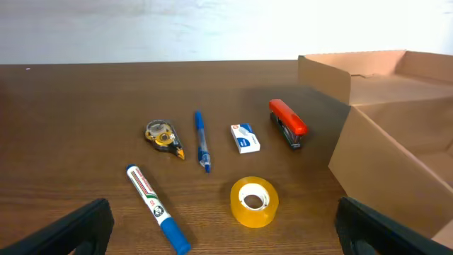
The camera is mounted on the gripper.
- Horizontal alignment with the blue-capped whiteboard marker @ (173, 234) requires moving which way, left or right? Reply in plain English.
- Relative to my fingers, the blue-capped whiteboard marker @ (173, 234) is on my left.
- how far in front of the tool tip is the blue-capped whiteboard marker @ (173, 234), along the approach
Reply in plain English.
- The approach-axis offset between the TCP and the blue-capped whiteboard marker @ (173, 234) is 90mm.
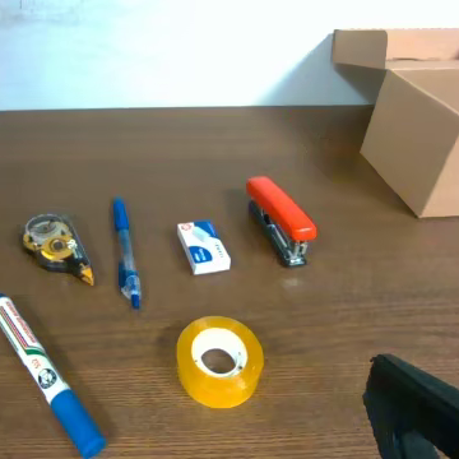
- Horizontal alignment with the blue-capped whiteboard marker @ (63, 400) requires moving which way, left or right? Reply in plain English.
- Relative to my fingers, the blue-capped whiteboard marker @ (63, 400) is on my left.
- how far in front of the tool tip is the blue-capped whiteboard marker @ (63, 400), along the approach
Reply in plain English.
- The approach-axis offset between the TCP and the blue-capped whiteboard marker @ (63, 400) is 101mm.
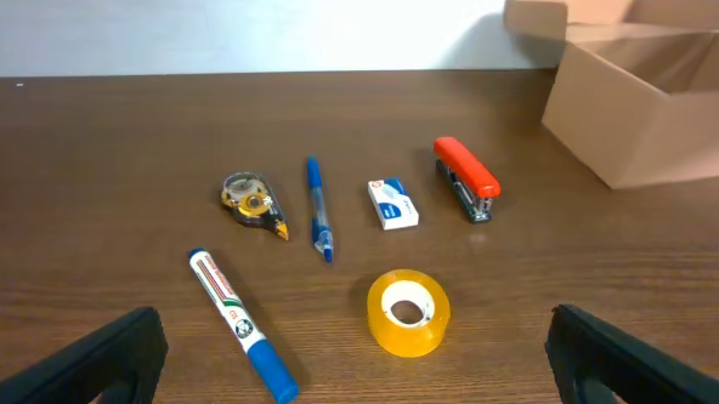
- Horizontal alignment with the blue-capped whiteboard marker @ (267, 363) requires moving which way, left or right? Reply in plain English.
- Relative to my fingers, the blue-capped whiteboard marker @ (267, 363) is on my left.
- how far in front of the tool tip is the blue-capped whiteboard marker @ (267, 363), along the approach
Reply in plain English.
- The approach-axis offset between the TCP and the blue-capped whiteboard marker @ (267, 363) is 93mm.
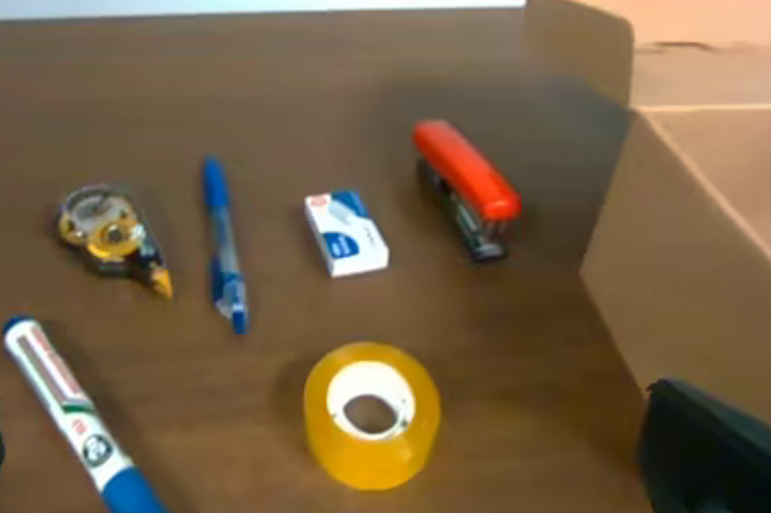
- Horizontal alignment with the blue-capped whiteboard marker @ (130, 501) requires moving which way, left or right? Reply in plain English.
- Relative to my fingers, the blue-capped whiteboard marker @ (130, 501) is on my left.
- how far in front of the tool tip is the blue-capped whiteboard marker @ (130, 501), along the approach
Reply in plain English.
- The approach-axis offset between the TCP and the blue-capped whiteboard marker @ (130, 501) is 89mm.
